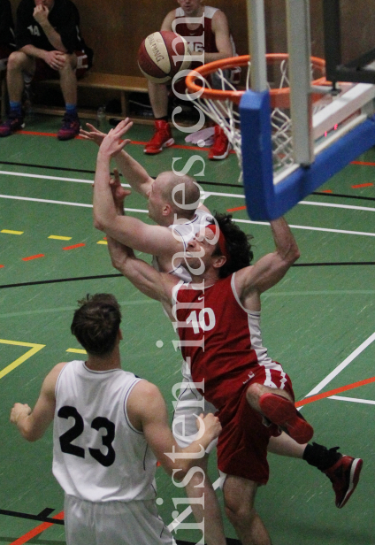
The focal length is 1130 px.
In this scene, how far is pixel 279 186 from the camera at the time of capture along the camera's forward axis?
14.4 feet

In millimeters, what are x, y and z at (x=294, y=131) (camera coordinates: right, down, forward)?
(430, -565, 4528)

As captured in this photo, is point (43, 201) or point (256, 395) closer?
point (256, 395)

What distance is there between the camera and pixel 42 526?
6510mm

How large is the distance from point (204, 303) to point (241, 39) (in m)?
8.03

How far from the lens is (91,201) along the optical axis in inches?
450

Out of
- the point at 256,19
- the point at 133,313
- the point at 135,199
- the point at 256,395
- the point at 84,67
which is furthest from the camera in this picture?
the point at 84,67

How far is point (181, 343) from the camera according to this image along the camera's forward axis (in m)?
5.94

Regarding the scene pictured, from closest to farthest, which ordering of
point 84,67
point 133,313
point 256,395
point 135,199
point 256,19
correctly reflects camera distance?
point 256,19, point 256,395, point 133,313, point 135,199, point 84,67

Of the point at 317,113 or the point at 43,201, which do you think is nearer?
the point at 317,113

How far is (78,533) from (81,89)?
10.2 meters

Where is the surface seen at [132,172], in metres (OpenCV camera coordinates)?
(-0.33, -0.60, 6.81)

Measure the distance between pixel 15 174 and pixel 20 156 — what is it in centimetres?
60

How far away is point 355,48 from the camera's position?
15.1ft

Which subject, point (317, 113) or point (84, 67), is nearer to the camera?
point (317, 113)

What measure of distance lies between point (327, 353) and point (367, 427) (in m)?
1.05

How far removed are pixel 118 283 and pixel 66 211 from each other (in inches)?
72.9

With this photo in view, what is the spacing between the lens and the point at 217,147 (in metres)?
12.4

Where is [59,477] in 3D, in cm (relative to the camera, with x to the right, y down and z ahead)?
(-56, 90, 493)

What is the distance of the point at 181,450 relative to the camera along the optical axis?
4.68m

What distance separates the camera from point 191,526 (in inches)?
255

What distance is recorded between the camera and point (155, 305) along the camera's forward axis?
9.30 meters

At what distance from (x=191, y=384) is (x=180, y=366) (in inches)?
90.0
